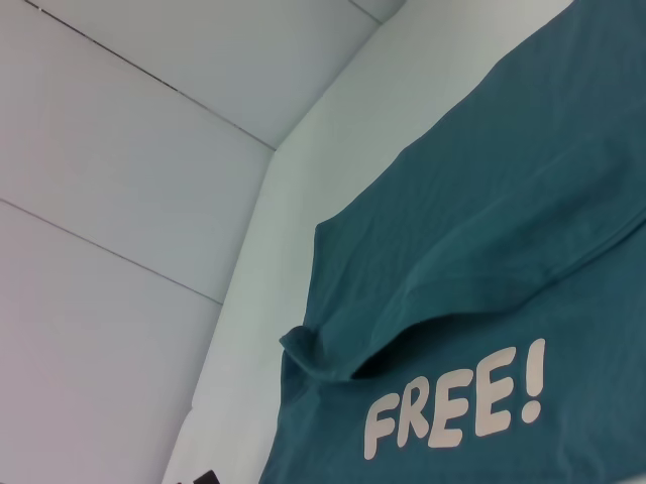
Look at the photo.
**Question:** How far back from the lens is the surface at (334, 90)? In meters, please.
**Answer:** Depth: 1.114 meters.

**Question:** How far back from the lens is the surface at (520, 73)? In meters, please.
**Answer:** Depth: 0.547 meters.

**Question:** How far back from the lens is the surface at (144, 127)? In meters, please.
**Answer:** Depth: 1.141 meters.

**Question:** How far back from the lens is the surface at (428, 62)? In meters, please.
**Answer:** Depth: 0.766 meters.

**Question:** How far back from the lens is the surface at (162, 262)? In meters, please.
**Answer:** Depth: 1.061 meters.

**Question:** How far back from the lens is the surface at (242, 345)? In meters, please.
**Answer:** Depth: 0.881 meters.

